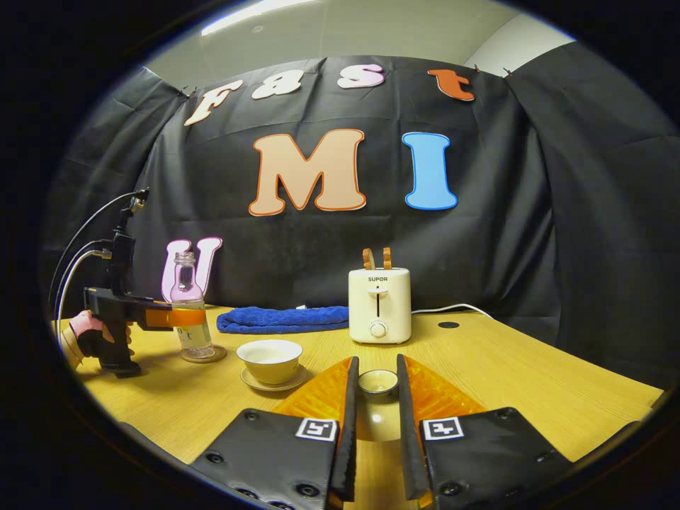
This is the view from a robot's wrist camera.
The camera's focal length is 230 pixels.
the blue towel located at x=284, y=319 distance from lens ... 21.5 inches
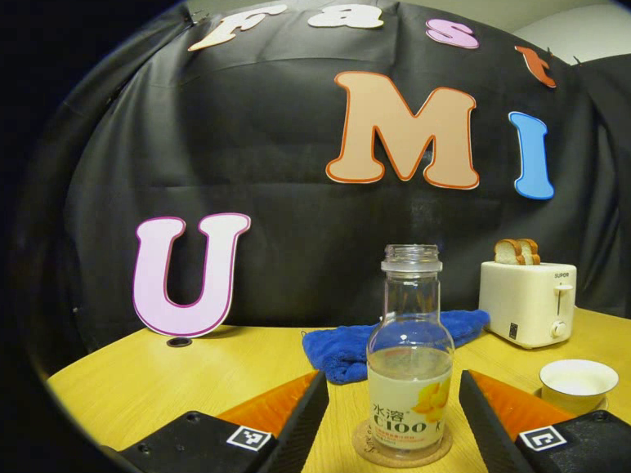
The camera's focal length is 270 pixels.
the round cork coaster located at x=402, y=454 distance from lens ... 4.9 inches
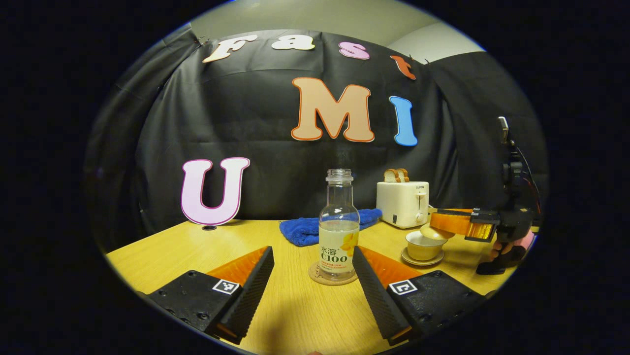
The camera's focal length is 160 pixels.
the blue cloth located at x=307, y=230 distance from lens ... 14.9 inches
